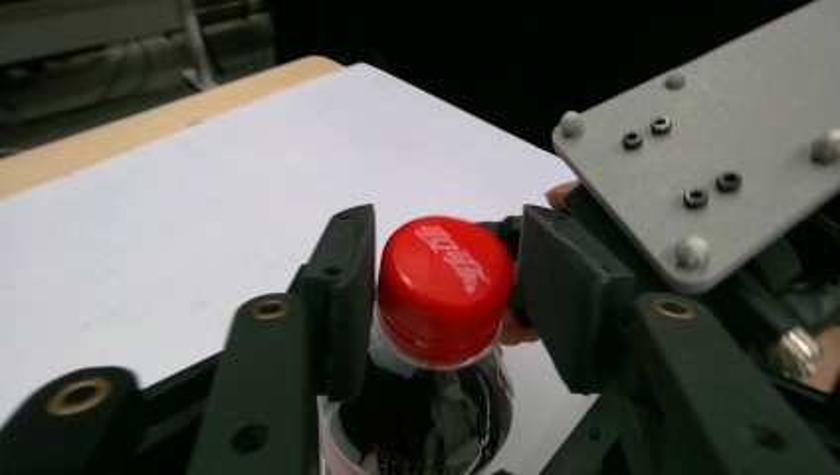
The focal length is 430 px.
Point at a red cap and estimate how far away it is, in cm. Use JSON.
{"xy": [444, 270], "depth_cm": 9.3}
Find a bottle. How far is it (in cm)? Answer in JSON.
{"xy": [424, 424], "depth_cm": 10.5}
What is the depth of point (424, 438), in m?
0.105
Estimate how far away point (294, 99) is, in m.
0.530
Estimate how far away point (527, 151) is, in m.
0.508
